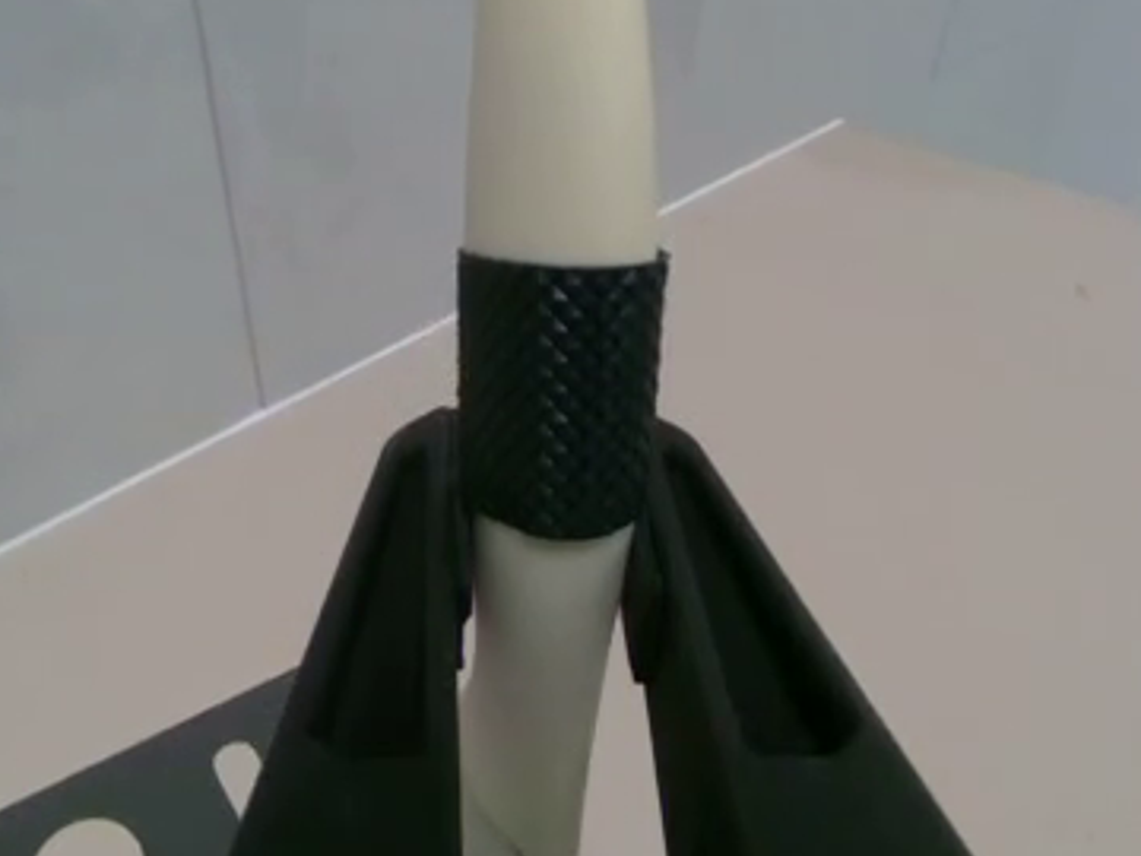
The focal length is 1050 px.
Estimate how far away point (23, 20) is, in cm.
37.1
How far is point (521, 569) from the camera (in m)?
0.111
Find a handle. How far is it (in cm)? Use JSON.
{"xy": [562, 280], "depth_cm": 10.0}
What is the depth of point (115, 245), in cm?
44.5
